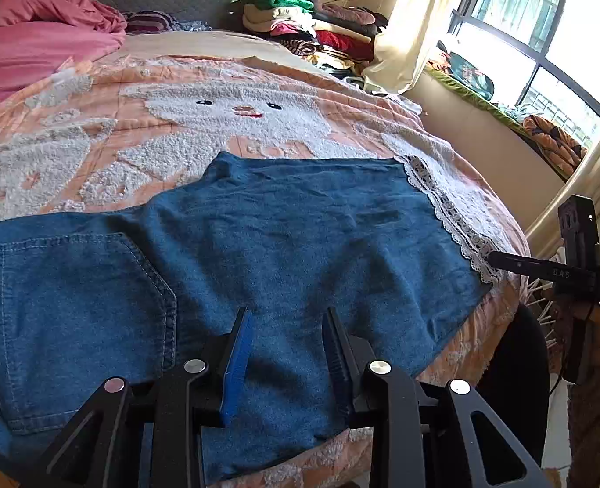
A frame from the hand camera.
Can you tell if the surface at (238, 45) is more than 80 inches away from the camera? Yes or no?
No.
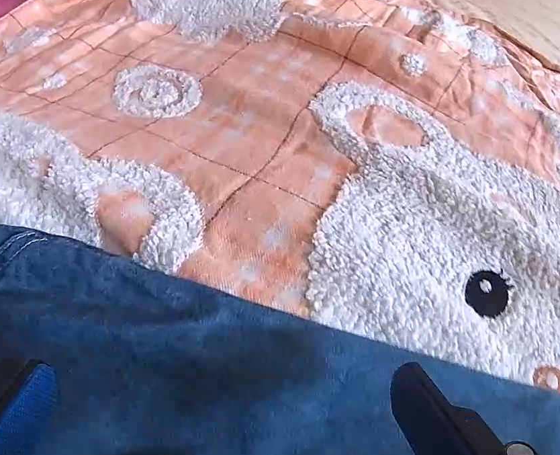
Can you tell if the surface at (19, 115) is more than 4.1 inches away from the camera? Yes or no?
Yes.
